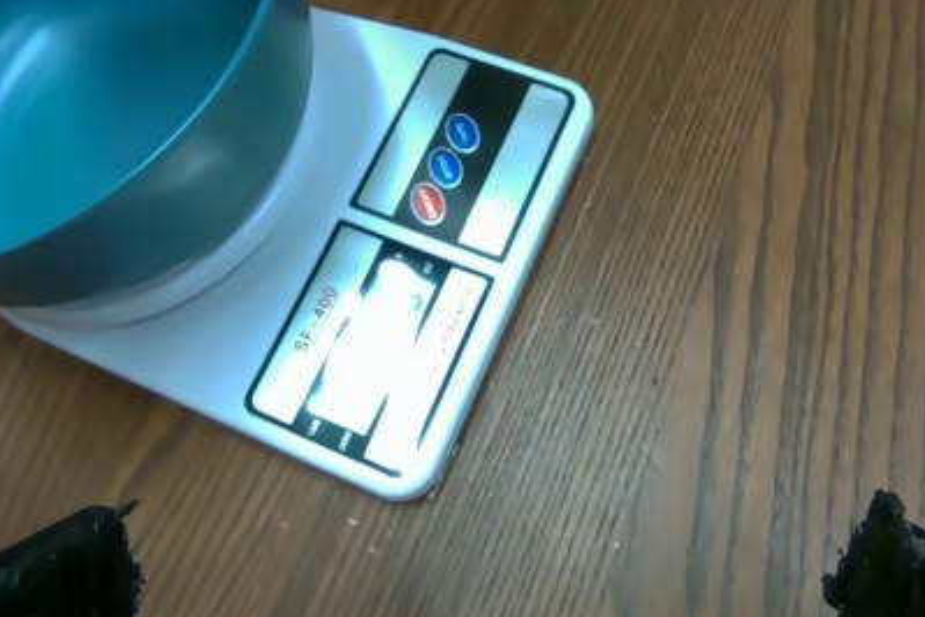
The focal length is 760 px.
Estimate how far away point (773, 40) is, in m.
0.276
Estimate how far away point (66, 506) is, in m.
0.248
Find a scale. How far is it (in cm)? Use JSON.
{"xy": [318, 332], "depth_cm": 23.6}
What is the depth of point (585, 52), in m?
0.287
